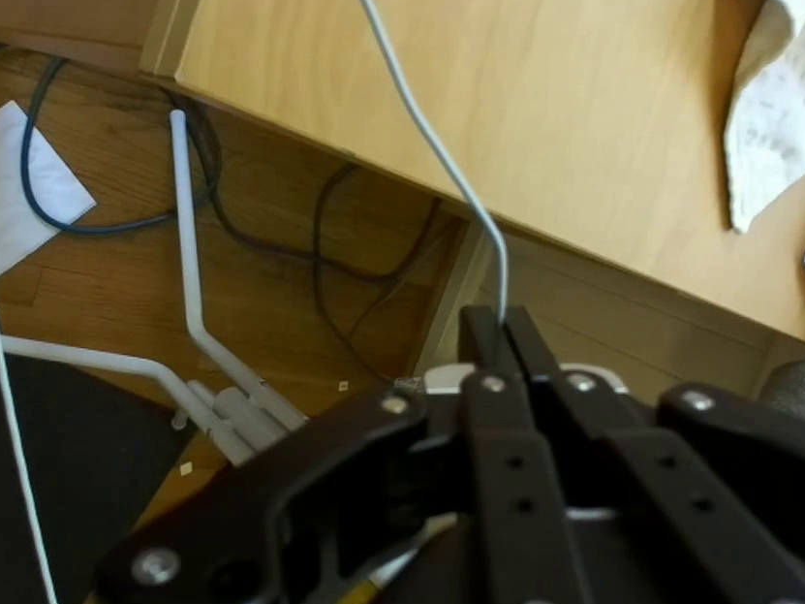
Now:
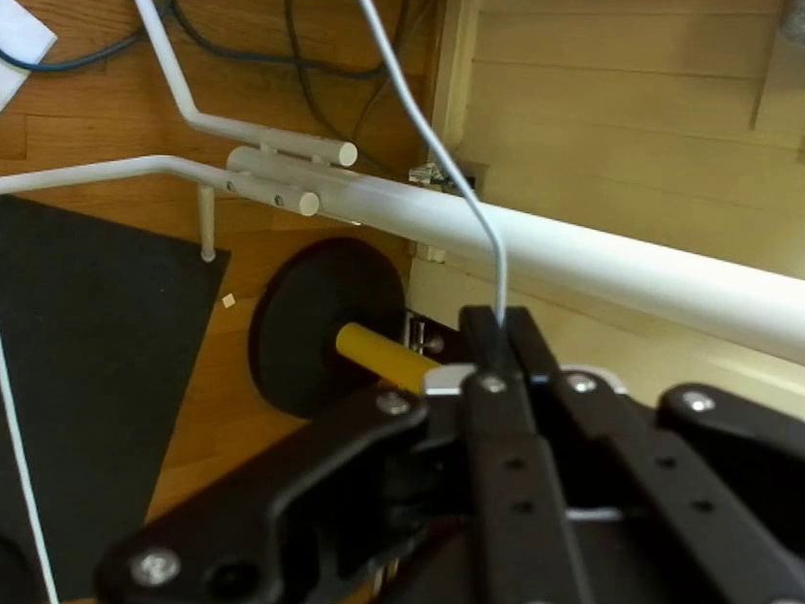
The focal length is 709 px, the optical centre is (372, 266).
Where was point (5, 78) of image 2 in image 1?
[35, 231]
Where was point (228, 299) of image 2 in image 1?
[186, 467]
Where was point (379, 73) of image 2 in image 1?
[390, 279]
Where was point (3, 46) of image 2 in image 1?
[43, 204]
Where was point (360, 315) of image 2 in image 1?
hidden
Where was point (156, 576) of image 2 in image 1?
on the gripper
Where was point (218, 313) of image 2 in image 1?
[172, 479]
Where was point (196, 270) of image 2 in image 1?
[163, 435]
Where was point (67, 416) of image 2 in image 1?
out of view
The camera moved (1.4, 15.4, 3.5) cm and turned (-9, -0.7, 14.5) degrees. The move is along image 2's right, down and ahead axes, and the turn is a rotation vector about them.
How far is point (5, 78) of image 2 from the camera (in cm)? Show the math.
In image 1: (35, 231)
Lens distortion: small
Corrected for the turn = (35, 231) rotated by (9, 0.7, -14.5) degrees = (30, 205)
Parallax in y = 205 - 78 = 127 px
Pixels from centre = 205 - 266 = -61 px
Depth = (focal length · move down - pixels from centre · move ahead) / parallax = (709 · 15.4 - (-61) · 3.5) / 127 = (10918.6 - (-213.5)) / 127 = 11132.1 / 127 = 87.7 cm
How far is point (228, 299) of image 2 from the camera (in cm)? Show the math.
In image 1: (186, 467)
Lens distortion: small
Corrected for the turn = (186, 467) rotated by (9, 0.7, -14.5) degrees = (242, 389)
Parallax in y = 389 - 299 = 90 px
Pixels from centre = 389 - 266 = 123 px
Depth = (focal length · move down - pixels from centre · move ahead) / parallax = (709 · 15.4 - 123 · 3.5) / 90 = (10918.6 - 430.5) / 90 = 10488.1 / 90 = 116.5 cm
